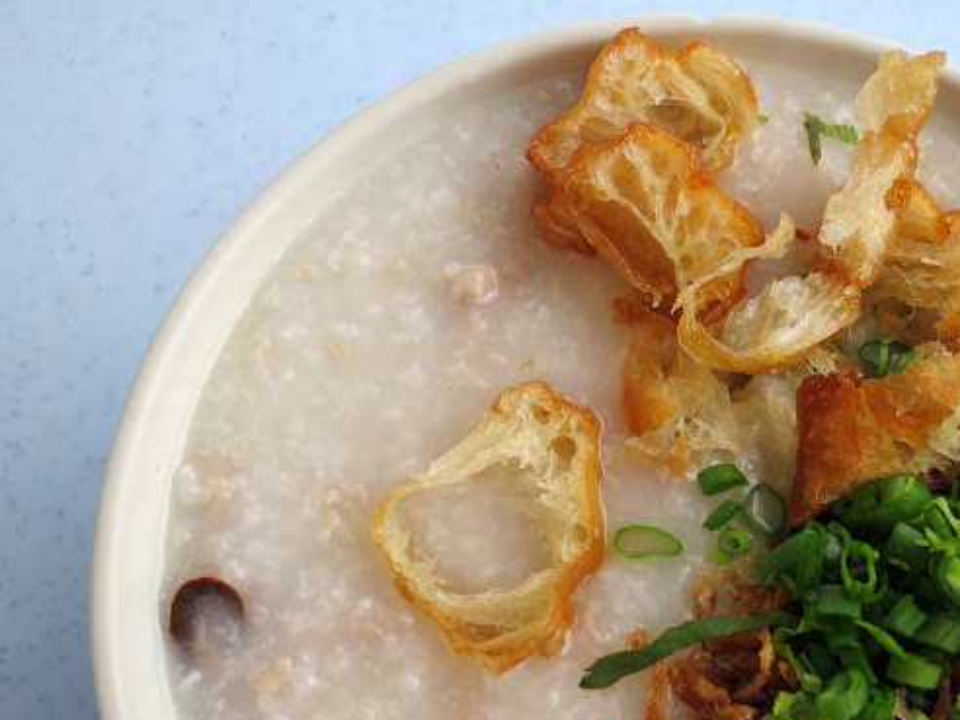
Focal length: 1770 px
(1) Judging from the image, how far is the chopped green onion at column 676, row 642 from the fried dough hollow center at column 562, row 521?
Solution: approx. 2.2 cm
(2) distance from camera to the fried dough stick piece at column 840, row 239?
Solution: approx. 23.1 cm
(3) Estimate depth: the chopped green onion at column 676, row 642.
Solution: approx. 22.6 cm
